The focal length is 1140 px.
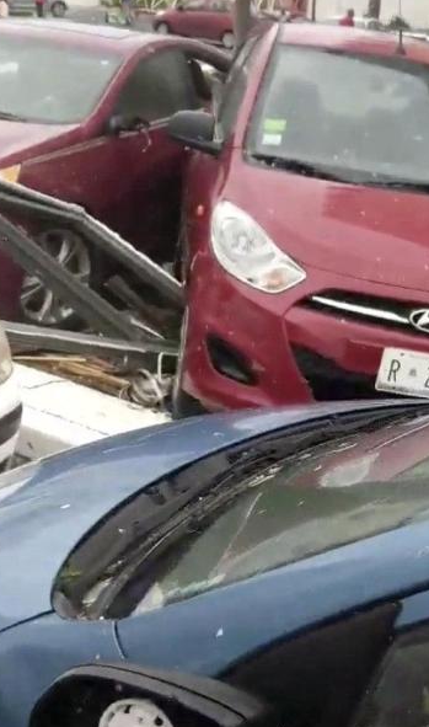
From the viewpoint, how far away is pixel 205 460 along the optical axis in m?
2.36

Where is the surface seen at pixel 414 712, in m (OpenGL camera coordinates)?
(0.24, -0.42, -1.36)

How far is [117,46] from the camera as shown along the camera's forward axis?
6510 millimetres

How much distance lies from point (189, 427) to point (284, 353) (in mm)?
1422

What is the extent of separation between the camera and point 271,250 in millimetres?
4179

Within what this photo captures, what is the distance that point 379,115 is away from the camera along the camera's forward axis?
524cm

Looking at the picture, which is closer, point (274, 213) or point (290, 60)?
point (274, 213)

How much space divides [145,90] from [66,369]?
90.1 inches

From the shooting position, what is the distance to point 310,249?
4.16 m

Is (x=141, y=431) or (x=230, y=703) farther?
(x=141, y=431)

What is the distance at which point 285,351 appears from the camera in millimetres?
4013

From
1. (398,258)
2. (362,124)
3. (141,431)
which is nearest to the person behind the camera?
(141,431)

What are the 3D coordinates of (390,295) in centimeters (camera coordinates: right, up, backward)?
(62, 24, -404)

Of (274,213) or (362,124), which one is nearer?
(274,213)

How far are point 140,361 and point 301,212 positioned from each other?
1010 mm

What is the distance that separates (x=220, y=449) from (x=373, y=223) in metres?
2.14

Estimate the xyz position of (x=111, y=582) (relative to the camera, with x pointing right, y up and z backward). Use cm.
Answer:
(-16, -34, -177)

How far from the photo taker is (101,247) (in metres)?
5.09

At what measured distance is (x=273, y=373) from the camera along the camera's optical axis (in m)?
4.02

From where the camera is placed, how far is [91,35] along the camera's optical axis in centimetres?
664

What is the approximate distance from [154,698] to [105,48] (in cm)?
559

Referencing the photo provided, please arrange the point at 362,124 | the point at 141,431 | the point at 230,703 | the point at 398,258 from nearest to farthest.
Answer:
the point at 230,703, the point at 141,431, the point at 398,258, the point at 362,124

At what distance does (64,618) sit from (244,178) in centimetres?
317
